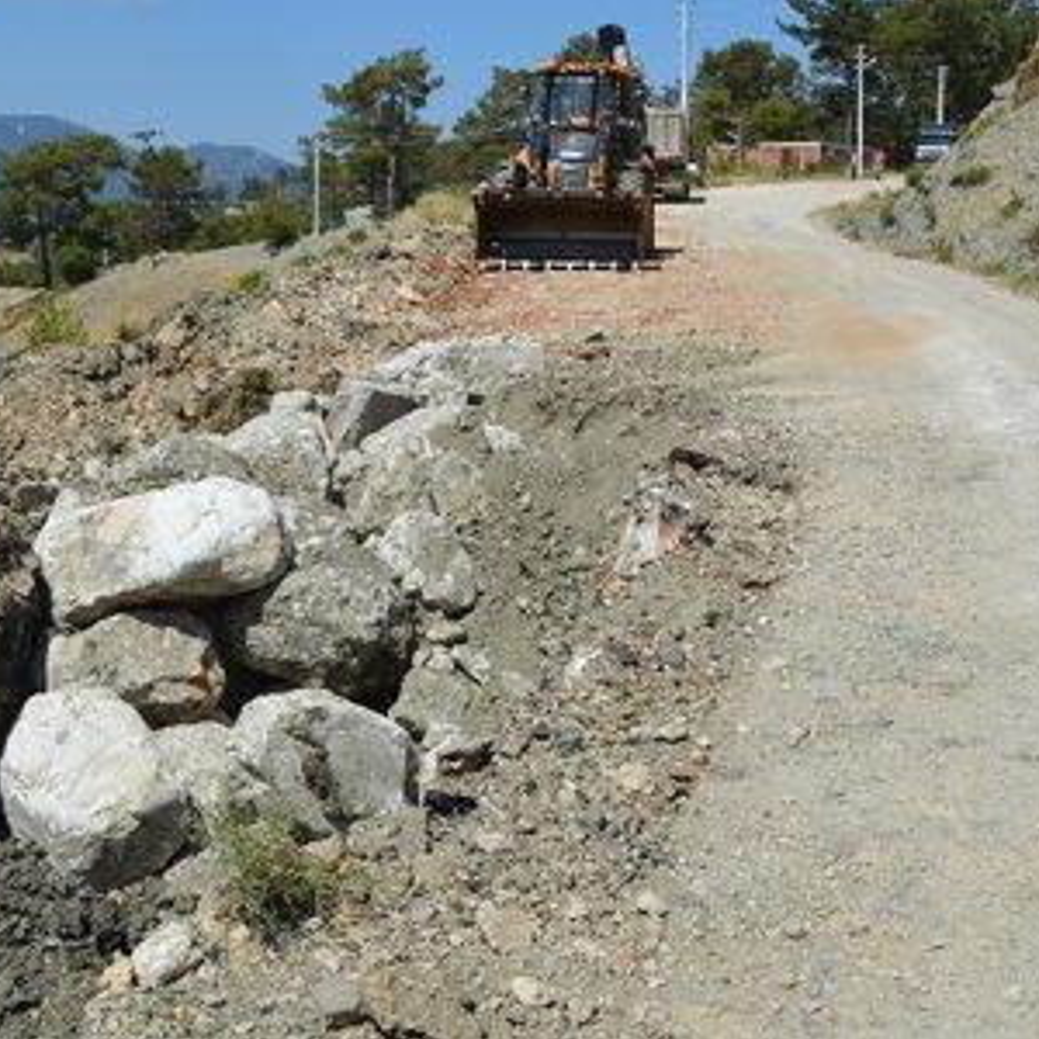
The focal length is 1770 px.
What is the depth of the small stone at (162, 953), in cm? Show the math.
Edges: (132, 973), (199, 935)
Real span ≈ 26.1 cm
Span in pixels = √((199 − 132)² + (973 − 935)²) = 77 px
Distance from the camera = focal length × real span / span in pixels = 1770 × 26.1 / 77 = 600.0 cm
